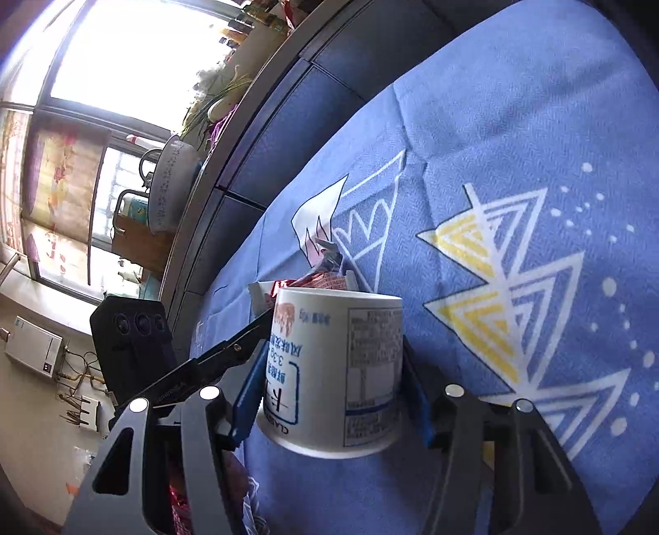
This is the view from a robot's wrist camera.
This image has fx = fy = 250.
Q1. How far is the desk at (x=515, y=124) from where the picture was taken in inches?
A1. 3.4

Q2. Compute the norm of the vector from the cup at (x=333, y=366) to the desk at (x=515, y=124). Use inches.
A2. 5.7

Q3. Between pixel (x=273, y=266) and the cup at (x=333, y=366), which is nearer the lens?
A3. cup at (x=333, y=366)

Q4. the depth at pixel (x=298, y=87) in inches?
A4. 17.5

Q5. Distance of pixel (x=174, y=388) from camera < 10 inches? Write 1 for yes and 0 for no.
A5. 1

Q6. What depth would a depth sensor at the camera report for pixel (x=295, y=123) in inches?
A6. 19.9

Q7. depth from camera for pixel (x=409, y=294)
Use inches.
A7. 4.9

